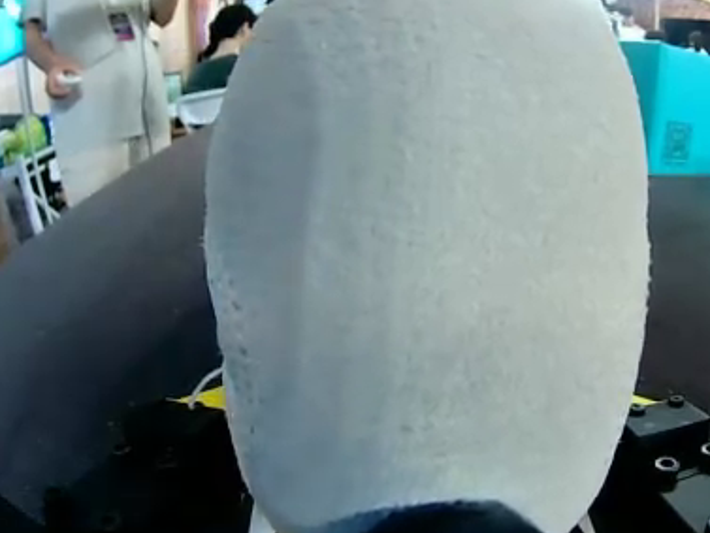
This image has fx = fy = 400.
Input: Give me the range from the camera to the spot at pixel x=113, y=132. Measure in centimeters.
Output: It's 84.1 cm away.
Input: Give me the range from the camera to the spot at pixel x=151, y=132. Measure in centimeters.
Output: It's 96.0 cm away.
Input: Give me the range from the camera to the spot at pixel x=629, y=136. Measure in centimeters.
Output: It's 4.4 cm away.
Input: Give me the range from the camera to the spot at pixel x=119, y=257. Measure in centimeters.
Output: It's 26.2 cm away.
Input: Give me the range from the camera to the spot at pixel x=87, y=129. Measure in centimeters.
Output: It's 77.5 cm away.
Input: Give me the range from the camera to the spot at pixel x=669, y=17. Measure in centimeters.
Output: It's 301.2 cm away.
